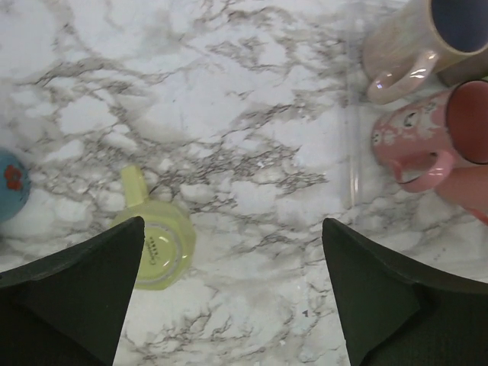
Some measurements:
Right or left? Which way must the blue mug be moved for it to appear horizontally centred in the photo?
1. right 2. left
1.
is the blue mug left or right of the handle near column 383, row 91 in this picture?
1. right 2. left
2.
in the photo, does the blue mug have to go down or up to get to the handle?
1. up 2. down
1.
